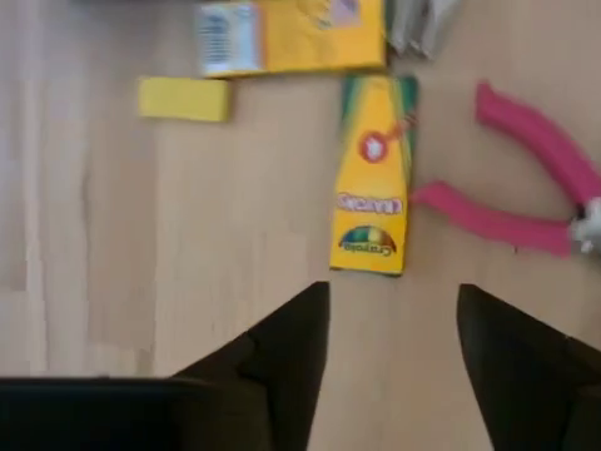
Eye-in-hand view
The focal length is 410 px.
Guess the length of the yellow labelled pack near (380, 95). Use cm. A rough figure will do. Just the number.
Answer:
10
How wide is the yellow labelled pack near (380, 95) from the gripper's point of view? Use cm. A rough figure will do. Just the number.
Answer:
3
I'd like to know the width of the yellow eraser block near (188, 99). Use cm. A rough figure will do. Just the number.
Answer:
2
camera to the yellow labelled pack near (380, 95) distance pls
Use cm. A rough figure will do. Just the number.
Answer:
20
